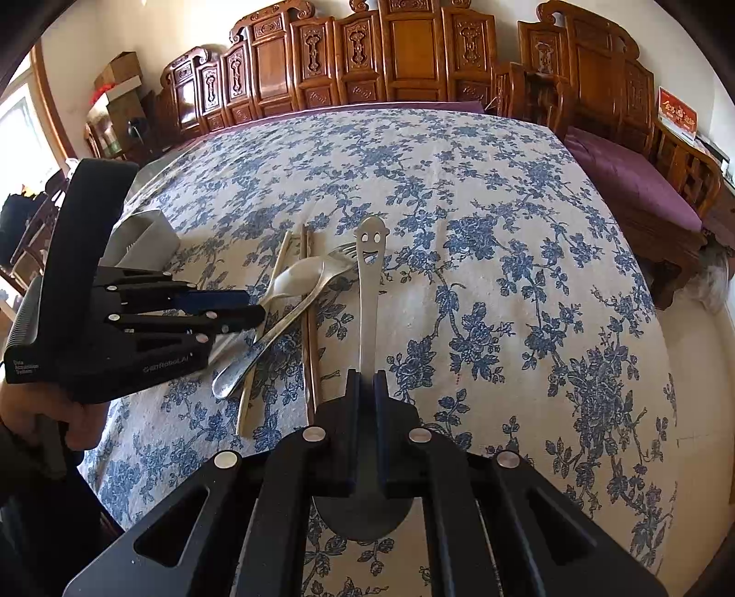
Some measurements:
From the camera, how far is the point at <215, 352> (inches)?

The depth is 7.8in.

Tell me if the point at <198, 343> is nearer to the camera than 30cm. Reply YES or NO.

YES

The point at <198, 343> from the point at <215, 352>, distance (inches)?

~3.4in

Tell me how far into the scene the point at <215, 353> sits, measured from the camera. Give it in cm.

Its depth is about 19.8cm.

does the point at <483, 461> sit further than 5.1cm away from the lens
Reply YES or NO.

YES

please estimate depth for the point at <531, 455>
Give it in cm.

12.7cm.

